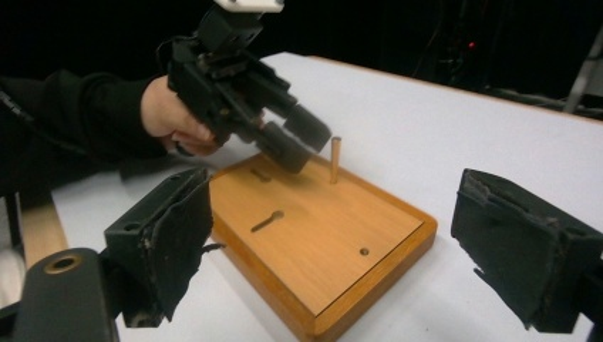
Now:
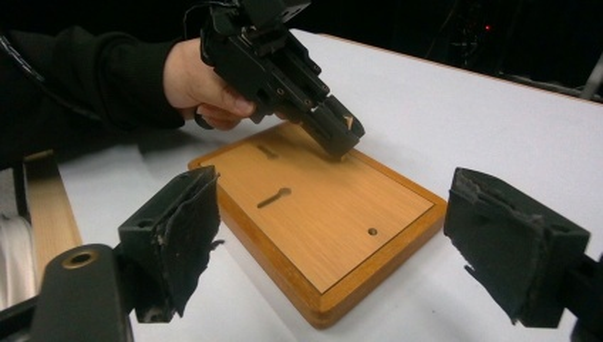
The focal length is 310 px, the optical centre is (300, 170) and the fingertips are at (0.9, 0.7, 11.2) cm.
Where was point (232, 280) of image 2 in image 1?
[228, 303]
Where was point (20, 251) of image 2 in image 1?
[9, 283]
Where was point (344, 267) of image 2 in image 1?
[337, 288]
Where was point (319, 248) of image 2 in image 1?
[312, 270]
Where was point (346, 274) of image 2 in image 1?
[339, 295]
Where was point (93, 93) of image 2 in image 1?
[78, 129]
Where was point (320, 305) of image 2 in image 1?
[315, 328]
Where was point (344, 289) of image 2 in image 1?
[338, 311]
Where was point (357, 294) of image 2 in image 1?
[351, 315]
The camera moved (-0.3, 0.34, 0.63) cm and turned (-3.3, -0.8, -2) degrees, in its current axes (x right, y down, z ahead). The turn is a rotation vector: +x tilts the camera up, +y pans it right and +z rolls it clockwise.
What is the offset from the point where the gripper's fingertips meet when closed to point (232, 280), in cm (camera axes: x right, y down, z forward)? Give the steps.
In image 1: (228, 303)
Lens distortion: small
With the camera's turn undone = (228, 303) rotated by (3.3, 0.8, 2) degrees = (230, 280)
Shift in x = 230 - 232 = -2 px, too small to triangulate
Estimated depth ≈ 19.3 cm
Right of the camera = (x - centre x) · depth / focal length = (232 - 300) · 19.3 / 310 = -4.2 cm
Down from the camera = (y - centre y) · depth / focal length = (280 - 170) · 19.3 / 310 = 6.8 cm
Offset = (right, down, depth) - fingertips = (-4.2, 6.8, 19.3) - (0.9, 0.7, 11.2) = (-5.1, 6.1, 8.1) cm
Between the fingers? no
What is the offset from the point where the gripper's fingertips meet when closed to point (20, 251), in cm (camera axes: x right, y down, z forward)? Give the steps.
In image 1: (9, 283)
Lens distortion: small
With the camera's turn undone = (9, 283) rotated by (3.3, 0.8, 2) degrees = (19, 252)
Shift in x = 19 - 20 = -1 px, too small to triangulate
Estimated depth ≈ 22.0 cm
Right of the camera ≈ -20.1 cm
Down from the camera ≈ 5.8 cm
Offset = (right, down, depth) - fingertips = (-20.1, 5.8, 22.0) - (0.9, 0.7, 11.2) = (-21.0, 5.1, 10.8) cm
Between the fingers? no
